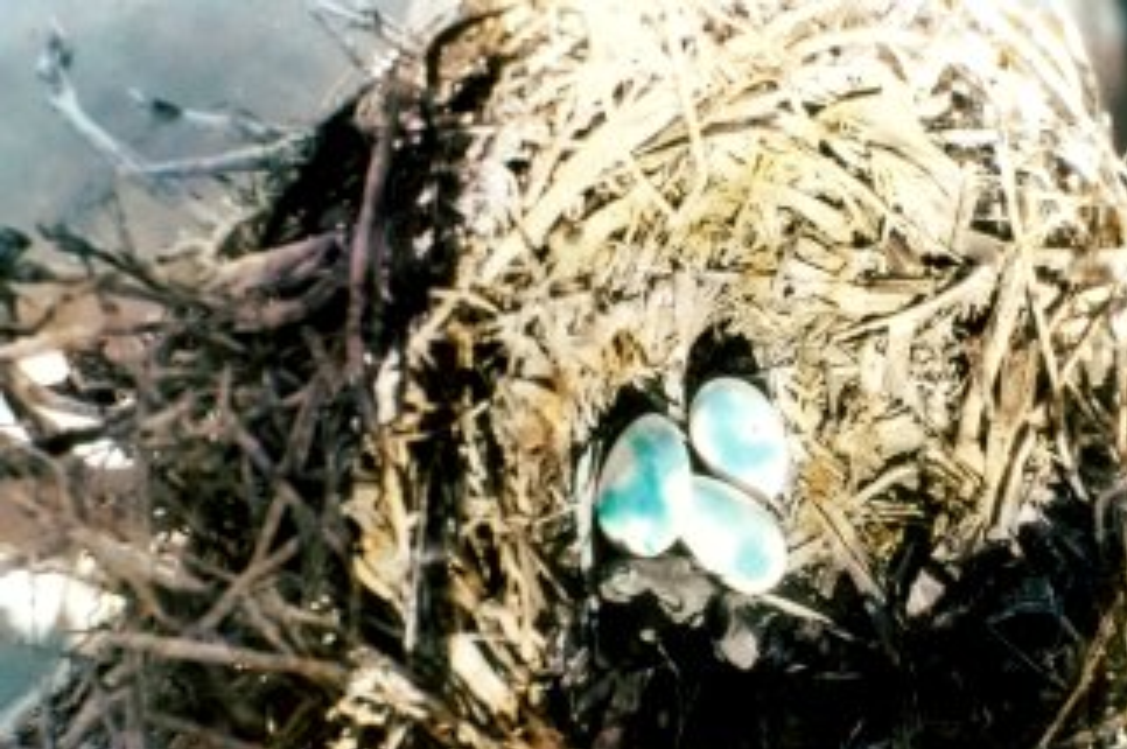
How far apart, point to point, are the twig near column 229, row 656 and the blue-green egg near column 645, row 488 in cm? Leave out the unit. 11.6
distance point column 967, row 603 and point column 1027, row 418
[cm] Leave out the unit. 4.5
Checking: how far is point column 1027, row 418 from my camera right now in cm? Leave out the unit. 51.5
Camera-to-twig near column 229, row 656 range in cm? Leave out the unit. 42.3
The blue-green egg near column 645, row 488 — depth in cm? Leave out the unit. 51.2
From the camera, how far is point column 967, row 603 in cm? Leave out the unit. 53.0
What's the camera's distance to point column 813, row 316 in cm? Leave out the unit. 54.1
